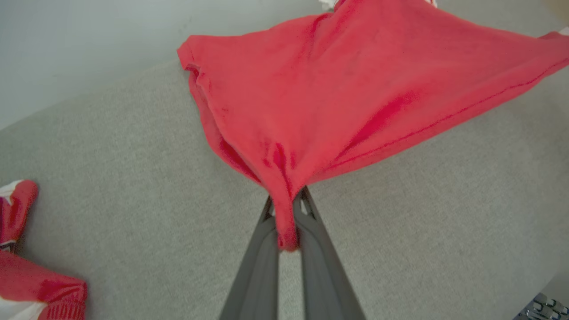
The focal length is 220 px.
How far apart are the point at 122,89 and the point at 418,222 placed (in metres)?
0.367

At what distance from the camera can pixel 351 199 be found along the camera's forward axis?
223 millimetres

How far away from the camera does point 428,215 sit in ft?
0.754

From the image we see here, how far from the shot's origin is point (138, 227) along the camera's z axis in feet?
0.650

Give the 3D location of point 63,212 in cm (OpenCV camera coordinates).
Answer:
(-20.8, 5.6, 19.9)

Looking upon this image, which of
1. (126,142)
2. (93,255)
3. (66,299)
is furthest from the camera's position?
(126,142)

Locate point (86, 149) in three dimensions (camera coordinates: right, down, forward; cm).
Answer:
(-20.6, -0.4, 22.3)

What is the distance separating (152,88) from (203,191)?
0.148 meters

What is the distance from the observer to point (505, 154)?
0.271m

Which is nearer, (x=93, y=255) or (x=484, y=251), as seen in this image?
(x=93, y=255)

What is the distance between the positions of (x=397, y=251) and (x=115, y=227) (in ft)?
0.879

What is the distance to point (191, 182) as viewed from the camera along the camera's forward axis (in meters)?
0.216

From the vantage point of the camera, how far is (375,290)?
0.200 meters

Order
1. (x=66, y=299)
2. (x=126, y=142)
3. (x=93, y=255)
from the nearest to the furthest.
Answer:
(x=66, y=299) < (x=93, y=255) < (x=126, y=142)

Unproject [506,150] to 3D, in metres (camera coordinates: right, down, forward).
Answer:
(0.290, -0.005, 0.274)

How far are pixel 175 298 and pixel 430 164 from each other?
0.291 metres

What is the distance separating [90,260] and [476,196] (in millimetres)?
401

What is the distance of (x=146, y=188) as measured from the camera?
211 millimetres

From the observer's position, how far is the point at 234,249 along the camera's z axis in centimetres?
19.8

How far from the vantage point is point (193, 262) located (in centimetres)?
19.2

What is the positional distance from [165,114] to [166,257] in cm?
14.8

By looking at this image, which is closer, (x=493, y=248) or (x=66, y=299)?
(x=66, y=299)

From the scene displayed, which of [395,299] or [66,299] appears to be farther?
[395,299]
